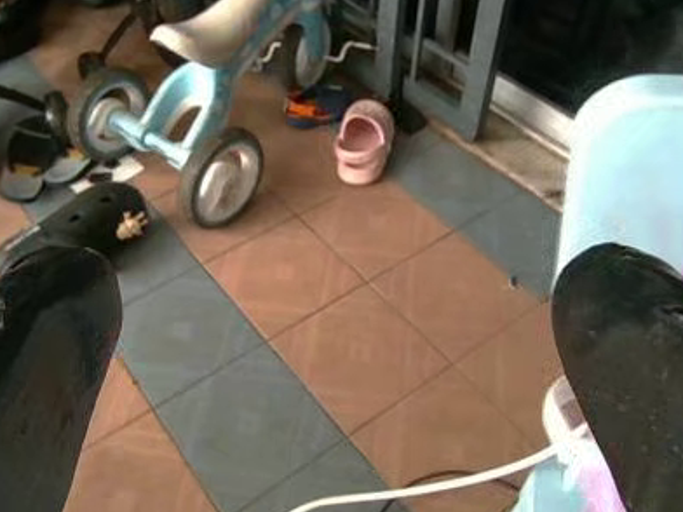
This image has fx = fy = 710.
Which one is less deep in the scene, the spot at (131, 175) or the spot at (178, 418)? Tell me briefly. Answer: The spot at (178, 418), it seems.
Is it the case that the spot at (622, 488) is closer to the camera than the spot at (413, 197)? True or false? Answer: True.
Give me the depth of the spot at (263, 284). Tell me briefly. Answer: Approximately 114.3 centimetres.
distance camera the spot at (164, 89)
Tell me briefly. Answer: The camera is 121.9 centimetres from the spot at (164, 89).
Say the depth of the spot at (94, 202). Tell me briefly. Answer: About 112.5 centimetres.
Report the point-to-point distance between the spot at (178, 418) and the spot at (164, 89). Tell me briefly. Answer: It comes to 57.4 centimetres.
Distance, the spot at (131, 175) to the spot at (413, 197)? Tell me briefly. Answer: Best guess: 52.1 centimetres.
